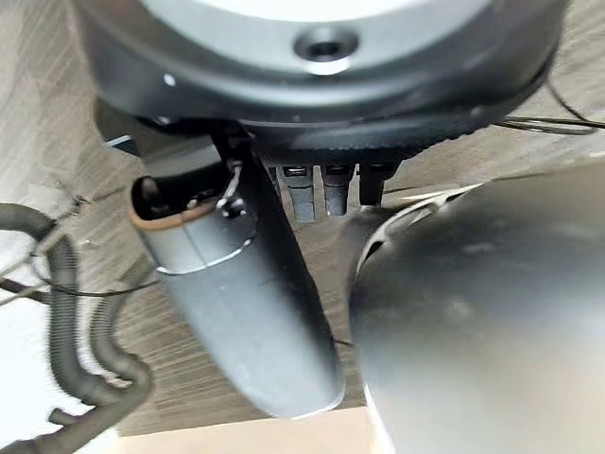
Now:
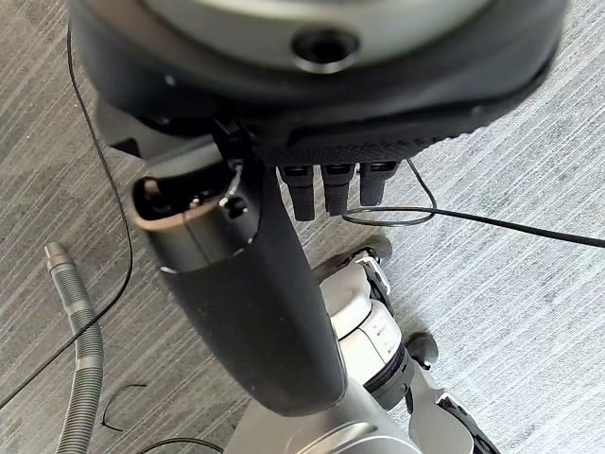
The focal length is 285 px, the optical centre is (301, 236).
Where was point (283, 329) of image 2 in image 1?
on the gripper
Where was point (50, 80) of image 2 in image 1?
out of view
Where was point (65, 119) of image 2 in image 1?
out of view
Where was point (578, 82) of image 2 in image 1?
out of view
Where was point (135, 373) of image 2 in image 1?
hidden
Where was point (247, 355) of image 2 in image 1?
on the gripper
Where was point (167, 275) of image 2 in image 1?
on the gripper
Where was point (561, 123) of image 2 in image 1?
out of view
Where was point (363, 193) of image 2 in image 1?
on the gripper
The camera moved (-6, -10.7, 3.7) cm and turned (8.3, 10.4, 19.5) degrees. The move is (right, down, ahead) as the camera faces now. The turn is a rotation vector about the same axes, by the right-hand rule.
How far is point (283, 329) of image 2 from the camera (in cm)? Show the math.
In image 1: it moves with the camera, so can't triangulate
Depth: about 8.2 cm
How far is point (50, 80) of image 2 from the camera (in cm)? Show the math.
In image 1: out of view, so can't triangulate
Depth: about 64.0 cm
